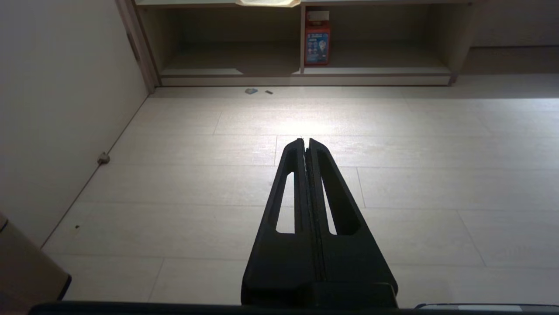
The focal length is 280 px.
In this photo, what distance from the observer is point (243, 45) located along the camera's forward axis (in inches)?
70.93

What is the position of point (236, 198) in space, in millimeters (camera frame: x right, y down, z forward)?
(-157, 132, 977)

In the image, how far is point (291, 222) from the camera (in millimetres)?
877

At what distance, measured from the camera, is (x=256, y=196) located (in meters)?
0.982

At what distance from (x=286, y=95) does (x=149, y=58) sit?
28.94 inches

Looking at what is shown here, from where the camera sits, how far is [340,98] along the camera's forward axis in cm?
145.8

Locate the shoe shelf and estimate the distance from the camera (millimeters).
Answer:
(384, 57), 1627 millimeters

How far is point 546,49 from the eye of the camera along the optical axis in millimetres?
1818

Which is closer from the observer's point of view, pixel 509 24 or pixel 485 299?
pixel 485 299

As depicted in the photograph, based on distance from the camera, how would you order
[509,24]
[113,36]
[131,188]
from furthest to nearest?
[509,24] → [113,36] → [131,188]

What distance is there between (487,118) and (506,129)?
96mm

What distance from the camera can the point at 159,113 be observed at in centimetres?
138.3

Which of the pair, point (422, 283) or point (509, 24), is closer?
point (422, 283)

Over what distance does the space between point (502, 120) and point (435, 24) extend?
71.2cm

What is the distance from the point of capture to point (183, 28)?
1819mm

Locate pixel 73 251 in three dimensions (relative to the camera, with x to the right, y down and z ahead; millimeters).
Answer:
(-625, 275, 837)

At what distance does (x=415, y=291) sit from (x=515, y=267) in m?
0.301

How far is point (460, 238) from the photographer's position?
84.1 cm
